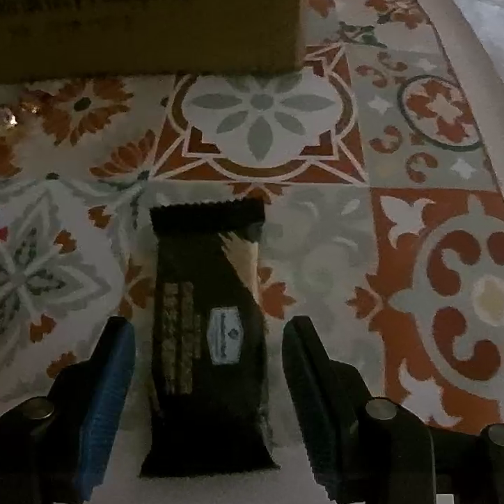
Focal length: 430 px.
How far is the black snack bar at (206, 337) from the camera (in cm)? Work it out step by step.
Physical size ≈ 3.5 cm
Endpoints: (153, 340), (264, 335)
Size in the image = √((264 - 153)² + (340 - 335)²) = 111 px
Depth = focal length × physical size / size in the image = 430 × 3.5 / 111 = 13.6 cm
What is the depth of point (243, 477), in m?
0.11
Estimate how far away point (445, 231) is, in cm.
14.9
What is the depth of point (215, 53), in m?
0.20
